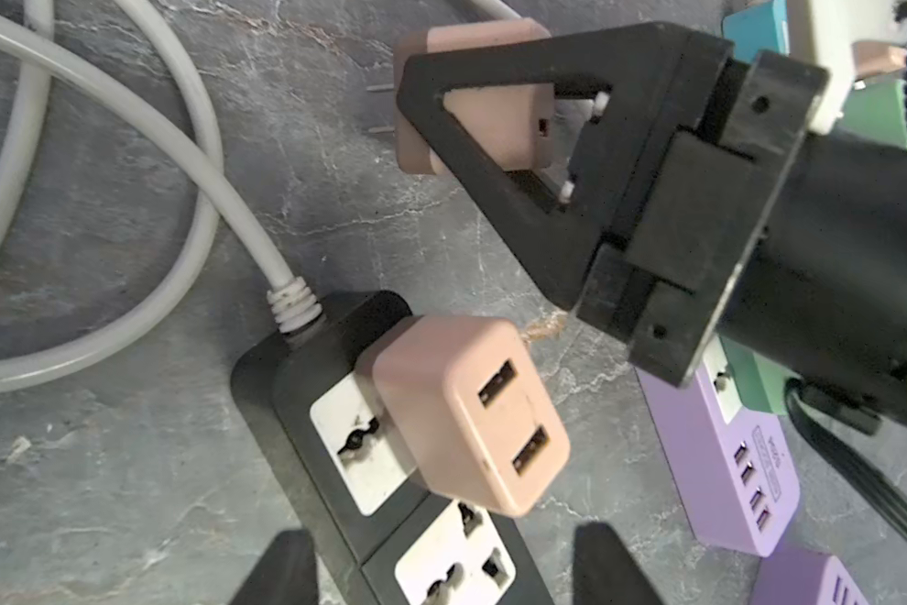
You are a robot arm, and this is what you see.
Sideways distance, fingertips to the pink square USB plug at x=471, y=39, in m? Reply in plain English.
The arm's lateral step to align the jaws with the pink square USB plug at x=471, y=39 is 0.013 m right.
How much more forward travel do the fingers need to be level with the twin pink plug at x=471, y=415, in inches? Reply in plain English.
Looking down the gripper's axis, the fingertips are behind the twin pink plug at x=471, y=415 by 1.7 in.
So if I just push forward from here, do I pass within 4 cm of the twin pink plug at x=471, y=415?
yep
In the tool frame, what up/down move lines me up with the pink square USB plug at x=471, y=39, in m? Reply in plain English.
The up/down move of the end effector in its own frame that lines it up with the pink square USB plug at x=471, y=39 is 0.049 m up.
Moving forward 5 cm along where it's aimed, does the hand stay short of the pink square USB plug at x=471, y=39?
yep
